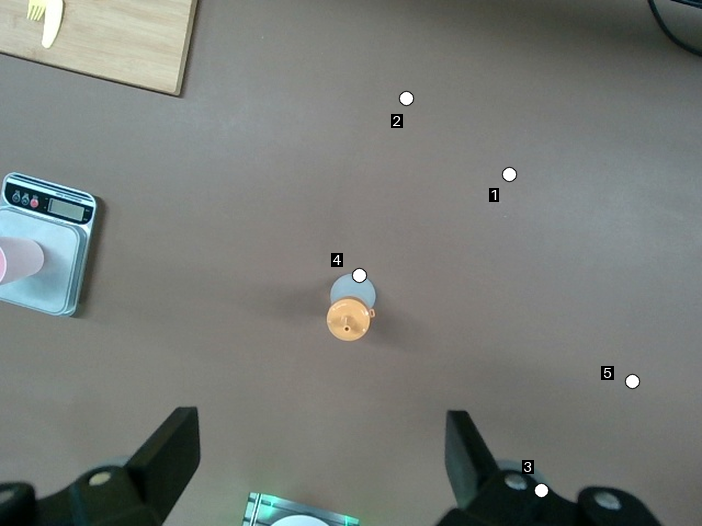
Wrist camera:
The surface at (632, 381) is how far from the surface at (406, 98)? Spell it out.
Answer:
five hundred seventy-nine millimetres
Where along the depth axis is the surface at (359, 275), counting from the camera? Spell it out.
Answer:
six hundred seventy-two millimetres
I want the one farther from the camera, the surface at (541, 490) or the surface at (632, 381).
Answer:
the surface at (632, 381)
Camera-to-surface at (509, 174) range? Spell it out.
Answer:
six hundred forty-seven millimetres
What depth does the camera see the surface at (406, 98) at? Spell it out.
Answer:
six hundred thirty-eight millimetres
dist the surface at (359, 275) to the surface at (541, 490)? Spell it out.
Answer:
five hundred seventy-two millimetres
